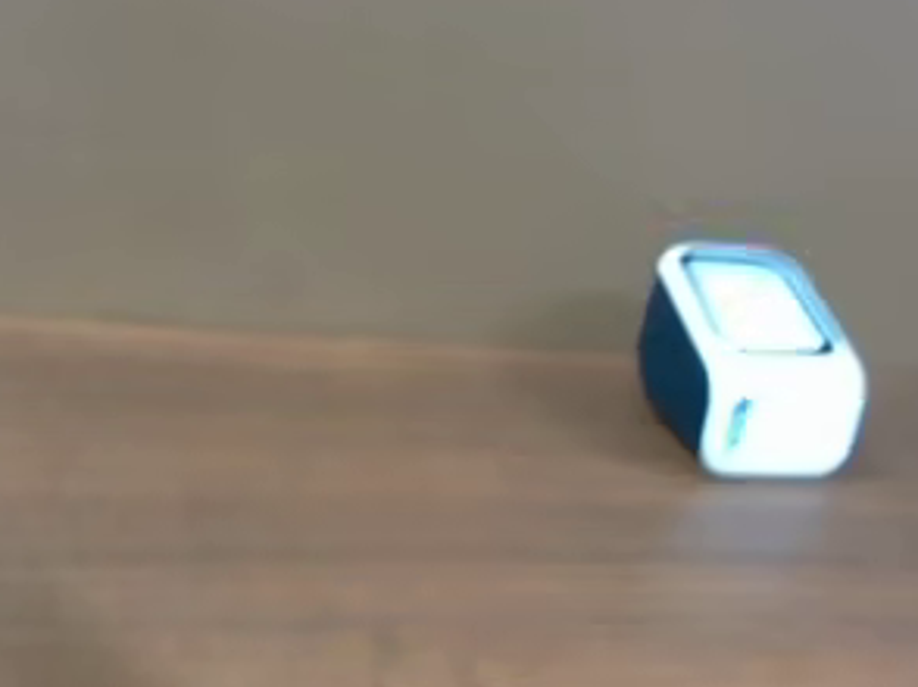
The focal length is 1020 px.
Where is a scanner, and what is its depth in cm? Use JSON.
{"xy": [757, 360], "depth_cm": 52.1}
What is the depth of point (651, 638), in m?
0.413
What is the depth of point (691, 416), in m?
0.544
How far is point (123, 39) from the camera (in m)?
0.547
